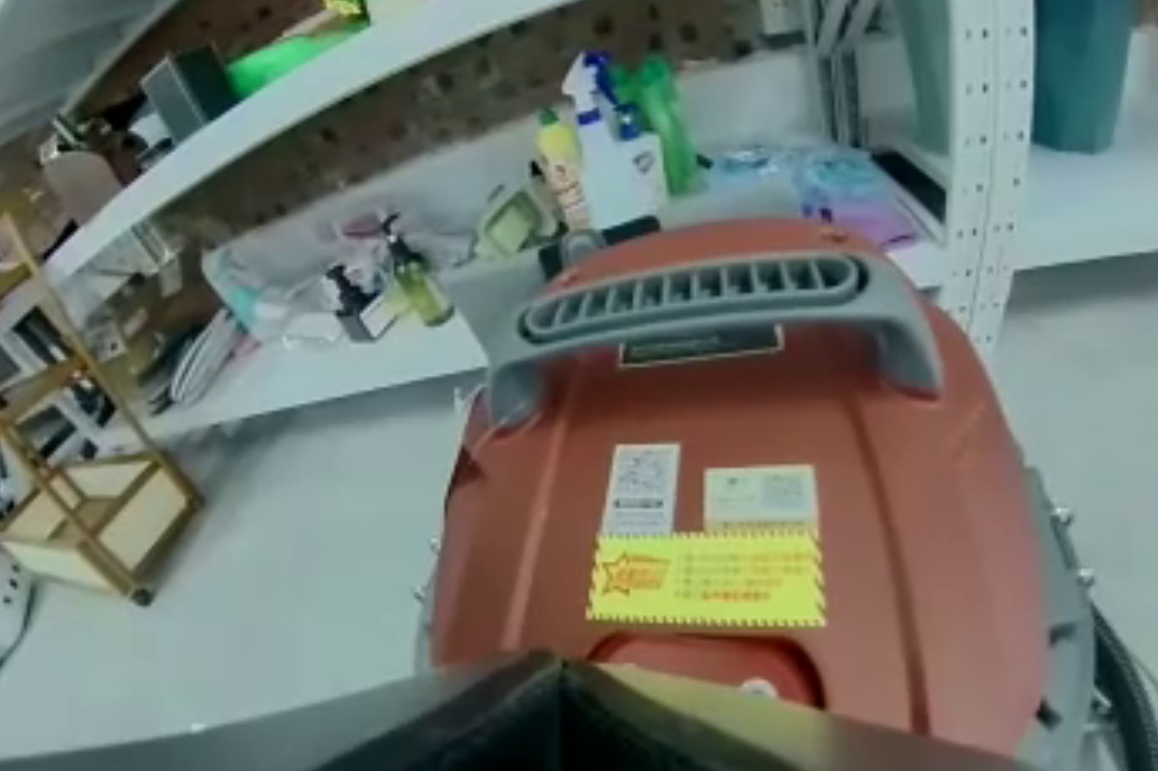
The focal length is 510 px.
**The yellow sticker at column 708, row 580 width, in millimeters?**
26 mm

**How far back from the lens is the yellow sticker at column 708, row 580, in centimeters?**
13.0 cm

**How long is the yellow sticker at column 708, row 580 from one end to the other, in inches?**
2.5 in

